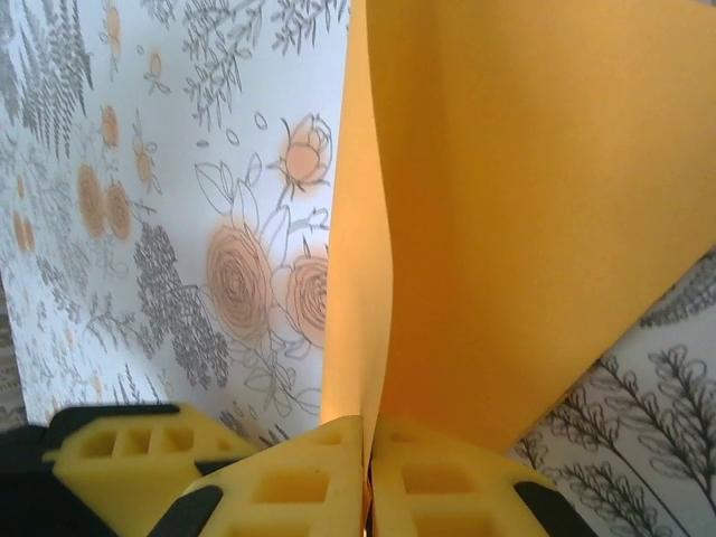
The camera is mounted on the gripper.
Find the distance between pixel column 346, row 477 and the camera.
6.5 centimetres from the camera.

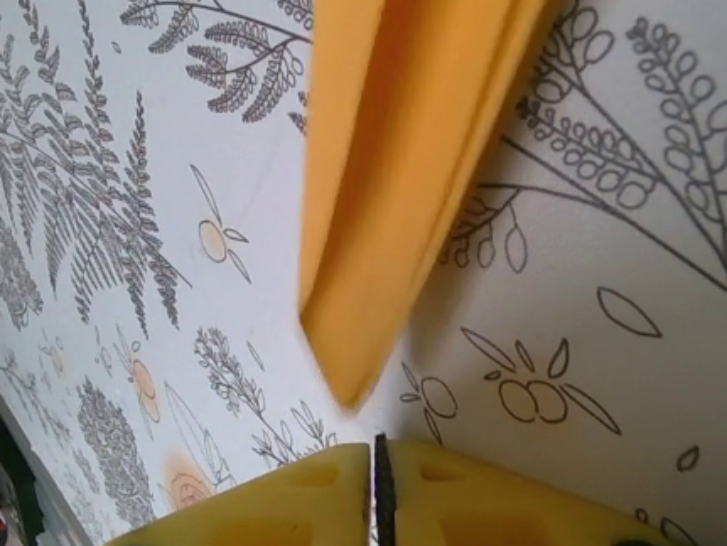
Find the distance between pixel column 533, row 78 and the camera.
5.9 centimetres from the camera.

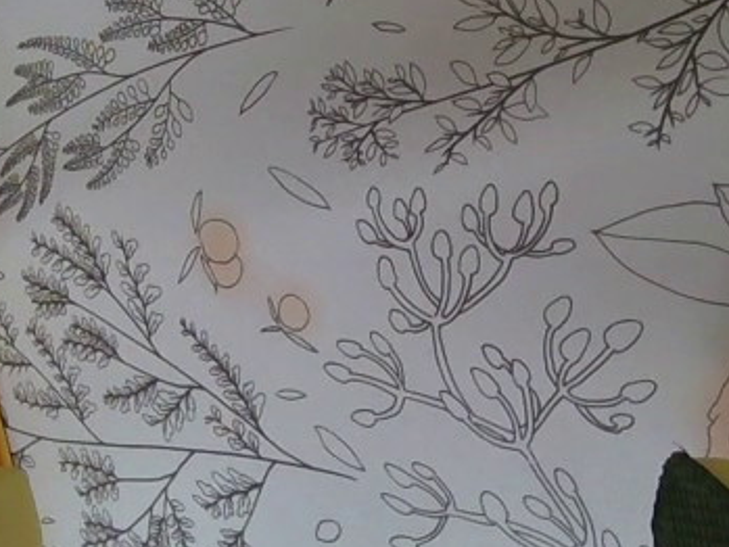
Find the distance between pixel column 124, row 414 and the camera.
17.9 centimetres from the camera.

